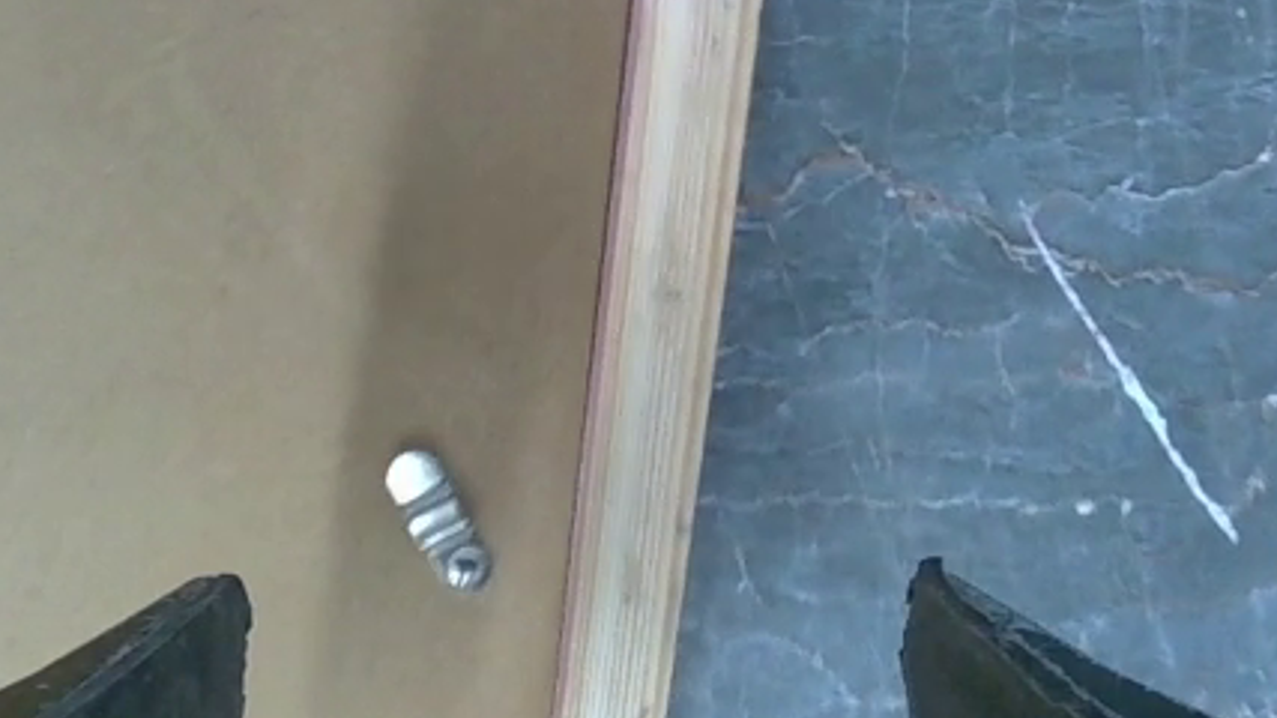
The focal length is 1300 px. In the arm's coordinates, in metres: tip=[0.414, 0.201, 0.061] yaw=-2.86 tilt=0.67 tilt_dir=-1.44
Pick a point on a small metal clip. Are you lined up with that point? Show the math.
Small metal clip: at (420, 480)
Spot straight below the gripper: (536, 491)
Gap right in the picture: about -0.018 m
Gap up in the picture: about 0.003 m
Picture right, in the arm's axes = (cos(yaw), sin(yaw)) = (cos(-2.86), sin(-2.86)) = (-0.961, -0.278)
Picture up, in the arm's axes = (-sin(yaw), cos(yaw)) = (0.278, -0.961)
Move = gap right * picture right + gap up * picture up = -0.018 * (-0.961, -0.278) + 0.003 * (0.278, -0.961) = (0.018, 0.002) m
Target = tip + move = (0.414, 0.201) + (0.018, 0.002) = (0.432, 0.203) m
Distance to move = sqrt(0.018^2 + 0.002^2) = 0.018 m
Lined up (within 0.02 m)? 0.018 < 0.02, so yes
